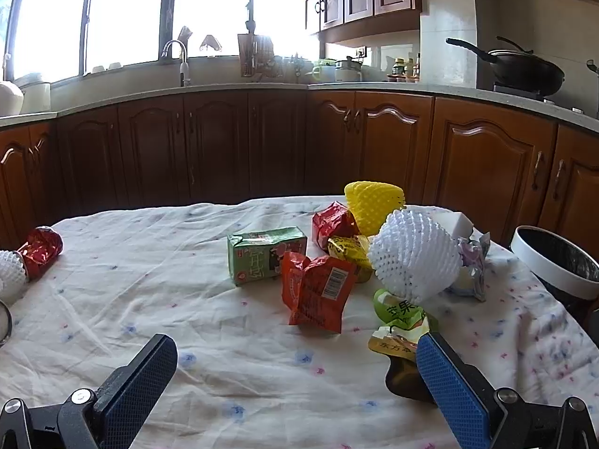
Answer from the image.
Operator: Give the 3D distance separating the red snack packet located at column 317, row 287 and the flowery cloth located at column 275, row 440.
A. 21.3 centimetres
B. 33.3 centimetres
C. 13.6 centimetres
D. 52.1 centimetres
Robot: C
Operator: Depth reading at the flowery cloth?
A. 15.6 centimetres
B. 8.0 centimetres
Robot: A
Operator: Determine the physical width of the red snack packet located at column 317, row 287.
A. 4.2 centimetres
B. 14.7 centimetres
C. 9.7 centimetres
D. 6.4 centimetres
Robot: D
